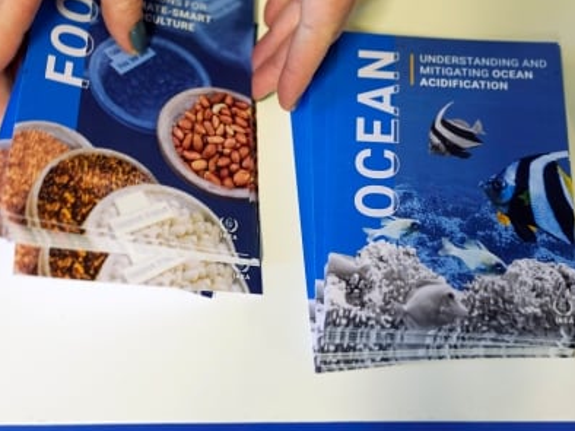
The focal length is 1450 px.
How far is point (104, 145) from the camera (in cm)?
85.1
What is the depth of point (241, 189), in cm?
86.8
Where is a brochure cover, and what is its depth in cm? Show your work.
Position in the image: (438, 202)
Edges: (421, 38), (453, 357)
Size in the image = sqrt((453 - 421)^2 + (357 - 38)^2) = 321 px
True size ≈ 19.0 cm
Depth = focal length * true size / size in the image = 1450 * 19.0 / 321 = 85.8 cm
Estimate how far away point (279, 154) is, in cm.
89.2
